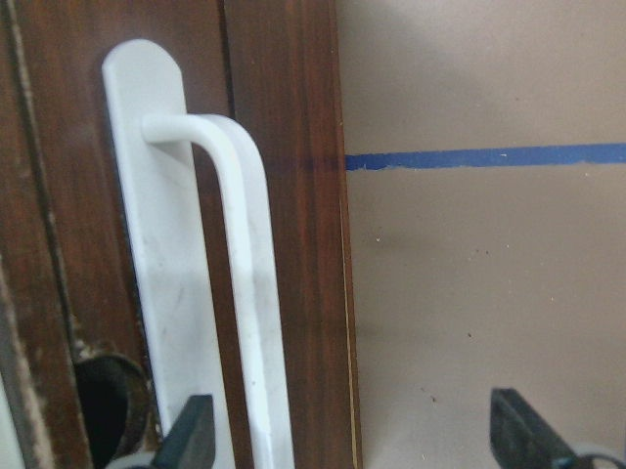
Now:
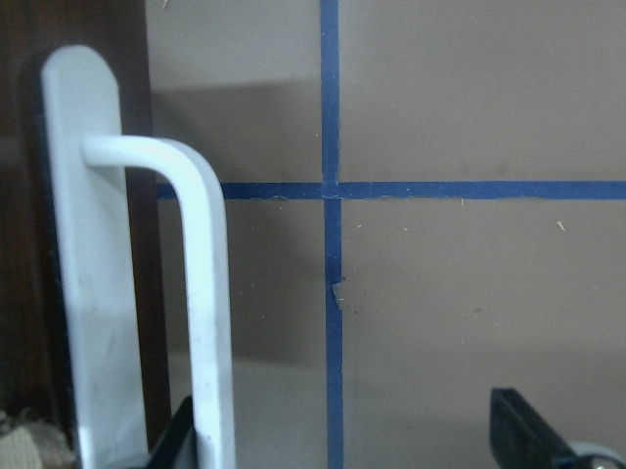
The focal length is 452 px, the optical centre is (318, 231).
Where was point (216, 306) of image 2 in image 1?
moved
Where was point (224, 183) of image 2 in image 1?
[515, 147]
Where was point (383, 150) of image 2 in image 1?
out of view
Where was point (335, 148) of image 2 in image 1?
out of view
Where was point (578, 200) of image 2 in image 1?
out of view
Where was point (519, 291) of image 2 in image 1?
out of view
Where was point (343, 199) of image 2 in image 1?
out of view
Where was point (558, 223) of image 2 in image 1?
out of view
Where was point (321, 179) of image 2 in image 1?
out of view
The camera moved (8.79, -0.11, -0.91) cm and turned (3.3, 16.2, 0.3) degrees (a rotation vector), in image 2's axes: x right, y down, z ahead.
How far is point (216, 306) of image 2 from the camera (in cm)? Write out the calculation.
In image 1: it moved, so can't triangulate
Depth by eye: about 12.5 cm
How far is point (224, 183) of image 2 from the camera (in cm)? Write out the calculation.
In image 1: (515, 147)
Lens distortion: small
Without the rotation = (515, 147) rotated by (-3.3, -16.2, -0.3) degrees = (375, 178)
Parallax in x = 375 - 224 = 151 px
Pixels from centre = 375 - 318 = 57 px
Depth = (focal length * move right - pixels from centre * move ahead) / parallax = (452 * 8.79 - 57 * (-0.91)) / 151 = (3973.08 - (-51.87)) / 151 = 4024.95 / 151 = 26.7 cm
